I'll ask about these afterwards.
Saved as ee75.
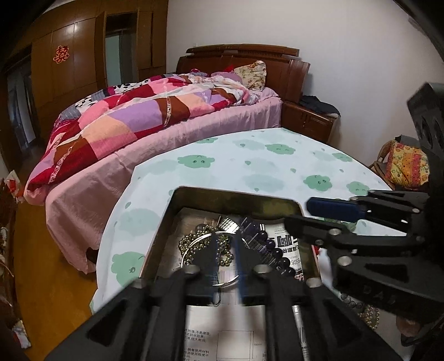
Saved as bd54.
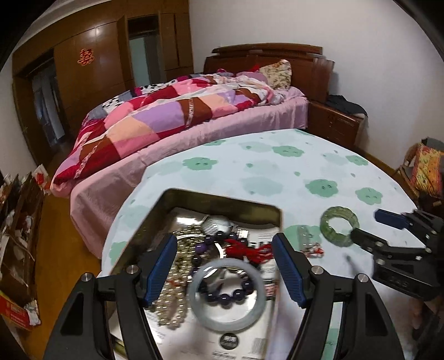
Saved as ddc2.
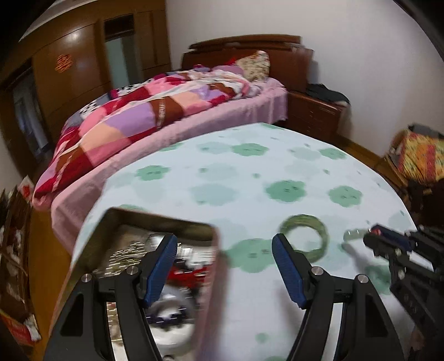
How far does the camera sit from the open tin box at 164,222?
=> 179 mm
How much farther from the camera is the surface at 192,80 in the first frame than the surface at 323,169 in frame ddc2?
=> 1033 mm
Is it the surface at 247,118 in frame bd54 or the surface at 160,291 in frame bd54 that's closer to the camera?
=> the surface at 160,291 in frame bd54
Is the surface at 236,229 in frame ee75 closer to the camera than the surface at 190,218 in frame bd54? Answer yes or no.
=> yes
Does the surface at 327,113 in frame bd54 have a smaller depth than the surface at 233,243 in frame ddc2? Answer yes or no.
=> no
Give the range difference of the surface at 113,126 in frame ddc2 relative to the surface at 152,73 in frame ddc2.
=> -1793 mm
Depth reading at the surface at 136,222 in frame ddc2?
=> 194 mm
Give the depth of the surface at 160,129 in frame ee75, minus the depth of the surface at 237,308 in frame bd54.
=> 620 mm
